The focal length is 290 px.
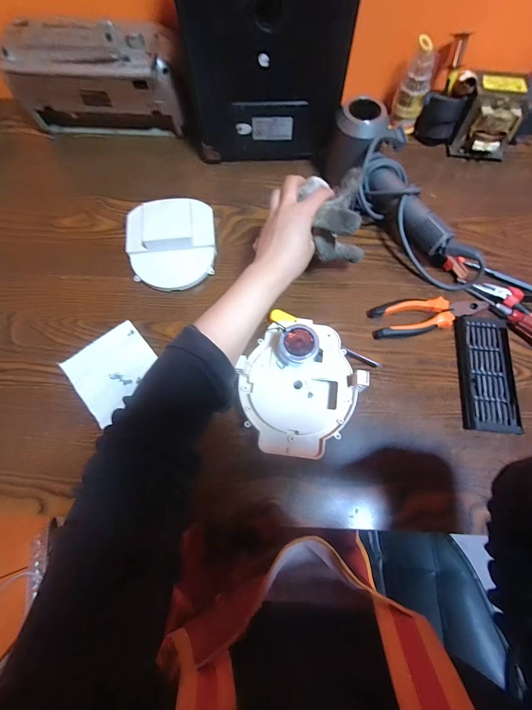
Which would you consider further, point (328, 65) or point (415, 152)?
point (415, 152)

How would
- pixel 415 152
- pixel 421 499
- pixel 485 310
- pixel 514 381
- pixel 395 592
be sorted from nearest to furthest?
1. pixel 421 499
2. pixel 514 381
3. pixel 485 310
4. pixel 395 592
5. pixel 415 152

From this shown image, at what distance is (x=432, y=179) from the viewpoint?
570 mm

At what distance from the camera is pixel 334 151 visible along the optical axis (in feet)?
1.61

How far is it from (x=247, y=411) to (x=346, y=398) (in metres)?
0.12

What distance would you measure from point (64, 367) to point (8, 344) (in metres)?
0.08

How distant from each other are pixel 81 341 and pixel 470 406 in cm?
52.0

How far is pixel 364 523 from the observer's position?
1.059 ft

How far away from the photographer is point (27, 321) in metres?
0.42

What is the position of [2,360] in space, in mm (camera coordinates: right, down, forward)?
(-340, 11, 394)

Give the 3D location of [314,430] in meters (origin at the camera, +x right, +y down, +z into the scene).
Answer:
(0.058, 0.090, 0.334)

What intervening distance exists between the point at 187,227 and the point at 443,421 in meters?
0.44

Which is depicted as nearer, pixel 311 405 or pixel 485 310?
pixel 311 405

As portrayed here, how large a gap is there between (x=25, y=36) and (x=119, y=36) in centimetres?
12.8

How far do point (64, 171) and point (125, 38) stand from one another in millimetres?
205

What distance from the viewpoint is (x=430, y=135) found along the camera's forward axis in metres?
0.53

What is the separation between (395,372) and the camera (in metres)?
0.39

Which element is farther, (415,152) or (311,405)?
(415,152)

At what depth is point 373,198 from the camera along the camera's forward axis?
461 millimetres

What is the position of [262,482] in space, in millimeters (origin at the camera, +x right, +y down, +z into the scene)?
(-3, 157, 346)

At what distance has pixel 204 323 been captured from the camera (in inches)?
11.00

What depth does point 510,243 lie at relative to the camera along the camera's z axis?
0.47m

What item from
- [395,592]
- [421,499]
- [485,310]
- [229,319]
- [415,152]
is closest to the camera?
[229,319]
